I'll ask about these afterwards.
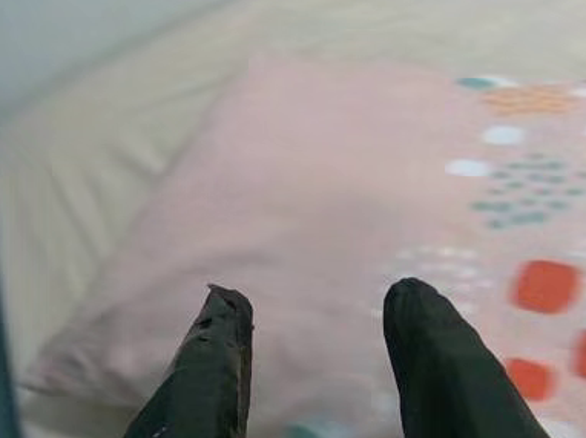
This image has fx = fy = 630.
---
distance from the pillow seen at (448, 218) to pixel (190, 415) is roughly 313 mm
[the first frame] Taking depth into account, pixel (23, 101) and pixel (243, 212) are 612 mm apart.
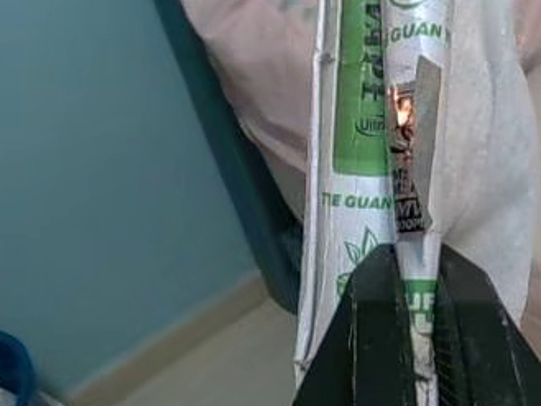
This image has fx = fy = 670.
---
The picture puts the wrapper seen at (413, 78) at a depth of 98 mm.
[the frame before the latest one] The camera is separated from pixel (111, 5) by 886 mm.
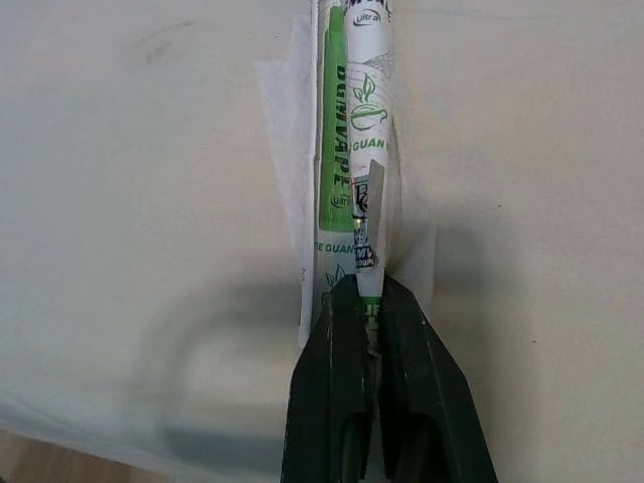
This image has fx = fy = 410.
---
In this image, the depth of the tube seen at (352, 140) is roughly 98 mm.
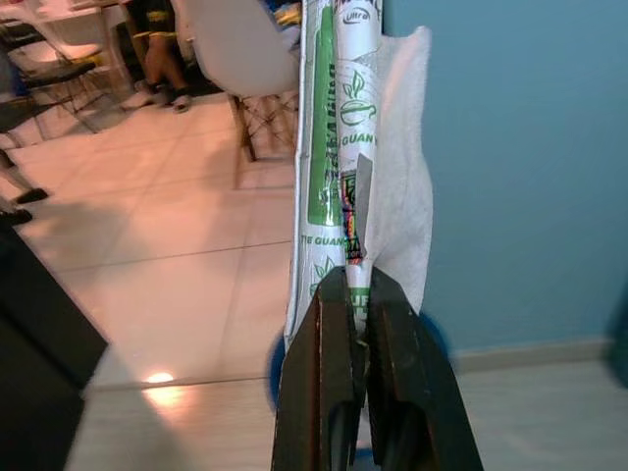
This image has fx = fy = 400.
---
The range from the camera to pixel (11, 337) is 807 mm.
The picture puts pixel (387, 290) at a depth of 88 mm.
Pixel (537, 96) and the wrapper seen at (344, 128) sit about 490 mm from each other.
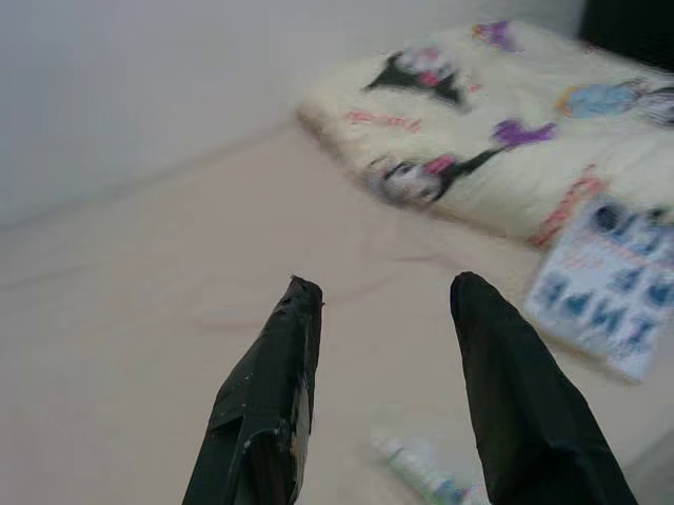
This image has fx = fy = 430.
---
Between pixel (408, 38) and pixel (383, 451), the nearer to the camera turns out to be pixel (383, 451).
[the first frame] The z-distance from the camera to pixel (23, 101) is 901 mm.
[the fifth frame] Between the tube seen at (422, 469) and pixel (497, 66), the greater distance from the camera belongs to pixel (497, 66).
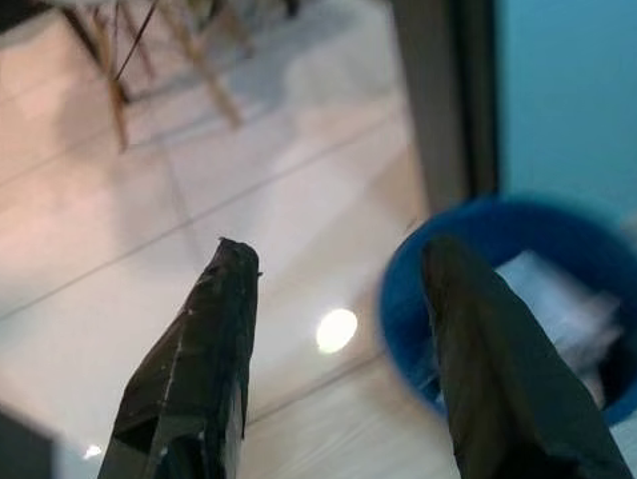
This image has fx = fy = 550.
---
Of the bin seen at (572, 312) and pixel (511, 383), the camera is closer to pixel (511, 383).
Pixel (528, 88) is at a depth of 588 mm.
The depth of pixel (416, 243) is 669 mm.
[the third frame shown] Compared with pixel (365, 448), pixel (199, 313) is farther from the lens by 43 mm.
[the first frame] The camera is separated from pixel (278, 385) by 370 mm.
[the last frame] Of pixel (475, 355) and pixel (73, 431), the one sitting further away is pixel (73, 431).
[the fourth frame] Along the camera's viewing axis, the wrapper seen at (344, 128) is 107 mm out.
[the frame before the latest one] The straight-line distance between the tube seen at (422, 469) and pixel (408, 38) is 910 mm.
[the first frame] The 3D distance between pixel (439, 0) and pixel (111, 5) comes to 449 mm.
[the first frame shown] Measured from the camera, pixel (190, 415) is 71 mm away.
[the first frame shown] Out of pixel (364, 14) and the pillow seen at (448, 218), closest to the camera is the pillow seen at (448, 218).
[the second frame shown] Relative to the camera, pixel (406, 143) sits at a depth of 97 mm.
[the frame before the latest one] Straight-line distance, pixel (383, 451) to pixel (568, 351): 255 mm.
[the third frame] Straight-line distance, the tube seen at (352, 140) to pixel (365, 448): 66 mm.
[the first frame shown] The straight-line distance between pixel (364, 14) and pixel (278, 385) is 604 mm.
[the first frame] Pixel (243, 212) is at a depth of 433 mm.
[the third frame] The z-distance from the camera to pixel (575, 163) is 106 mm.
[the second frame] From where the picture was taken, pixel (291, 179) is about 901 mm away.
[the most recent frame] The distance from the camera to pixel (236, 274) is 96 mm.
